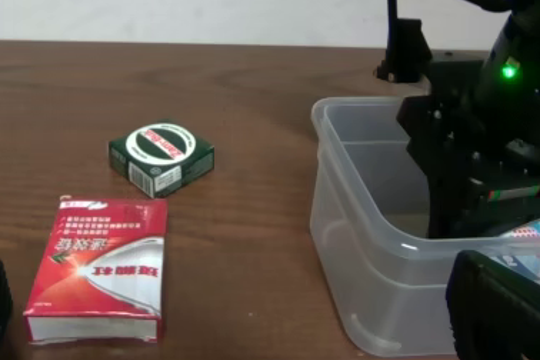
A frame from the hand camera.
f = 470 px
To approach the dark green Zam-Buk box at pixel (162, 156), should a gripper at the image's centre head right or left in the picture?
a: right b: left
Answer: b
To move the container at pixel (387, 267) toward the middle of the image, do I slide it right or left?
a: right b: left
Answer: b
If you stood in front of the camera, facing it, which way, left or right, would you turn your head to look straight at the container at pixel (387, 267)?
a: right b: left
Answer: b
